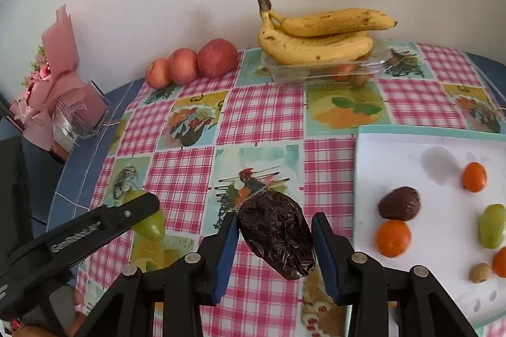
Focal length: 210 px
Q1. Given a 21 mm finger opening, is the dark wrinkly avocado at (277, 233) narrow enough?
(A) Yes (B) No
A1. B

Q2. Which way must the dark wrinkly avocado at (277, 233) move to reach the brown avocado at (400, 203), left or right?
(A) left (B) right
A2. B

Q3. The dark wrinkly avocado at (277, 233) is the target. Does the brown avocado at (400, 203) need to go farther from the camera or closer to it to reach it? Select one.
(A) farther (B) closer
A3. B

